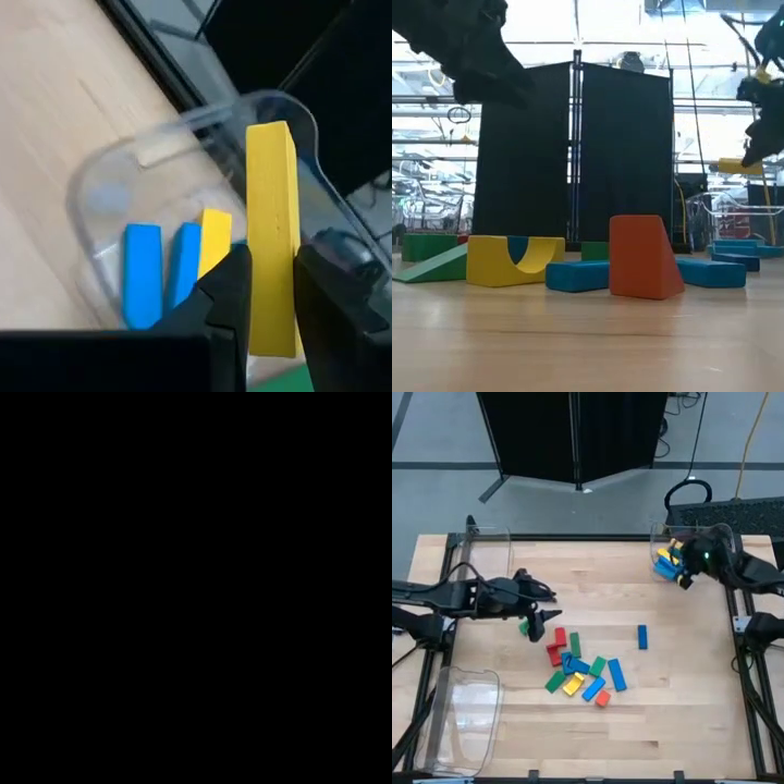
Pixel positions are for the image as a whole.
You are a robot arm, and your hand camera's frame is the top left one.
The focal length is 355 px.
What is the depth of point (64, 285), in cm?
22.1
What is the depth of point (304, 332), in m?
0.09
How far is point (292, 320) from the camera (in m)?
0.10
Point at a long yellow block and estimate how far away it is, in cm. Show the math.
Position in the image: (272, 233)
Endpoints: (271, 122), (275, 355)
Size in the image = √((275 - 271)² + (355 - 122)²) = 233 px
Real size ≈ 7.5 cm
Depth = focal length × real size / size in the image = 355 × 7.5 / 233 = 11.4 cm
